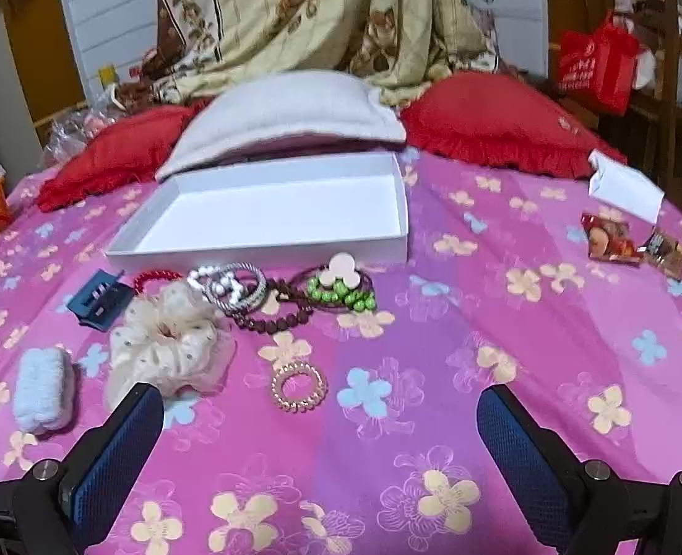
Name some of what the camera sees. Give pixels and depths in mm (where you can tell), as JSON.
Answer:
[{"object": "gold coil hair tie", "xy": [300, 386]}, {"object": "light blue scrunchie", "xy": [44, 388], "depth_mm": 231}, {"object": "dark bead bracelet", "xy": [275, 324]}, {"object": "cream scrunchie", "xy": [168, 343], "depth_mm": 270}, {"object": "white card", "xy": [624, 190], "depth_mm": 428}, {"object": "white tray", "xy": [248, 247], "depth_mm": 359}]

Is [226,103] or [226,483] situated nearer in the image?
[226,483]

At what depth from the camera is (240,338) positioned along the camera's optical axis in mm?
310

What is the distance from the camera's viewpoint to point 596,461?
0.211ft

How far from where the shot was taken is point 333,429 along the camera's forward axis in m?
0.239

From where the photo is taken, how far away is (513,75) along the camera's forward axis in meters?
0.978

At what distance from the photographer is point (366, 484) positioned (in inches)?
8.13

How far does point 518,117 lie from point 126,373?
0.611 meters

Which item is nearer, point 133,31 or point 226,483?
point 226,483

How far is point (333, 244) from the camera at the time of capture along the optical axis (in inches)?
13.77

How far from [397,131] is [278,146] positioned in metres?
0.201

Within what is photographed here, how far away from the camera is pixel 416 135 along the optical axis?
597 millimetres

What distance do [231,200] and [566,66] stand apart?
1.268 meters

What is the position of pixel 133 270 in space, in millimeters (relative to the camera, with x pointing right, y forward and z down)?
(-237, 392, -8)

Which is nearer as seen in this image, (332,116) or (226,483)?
(226,483)

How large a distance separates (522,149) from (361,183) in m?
0.258

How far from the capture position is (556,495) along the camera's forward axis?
6.0 cm

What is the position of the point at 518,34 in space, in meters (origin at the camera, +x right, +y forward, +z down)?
(0.652, 1.062, -0.863)
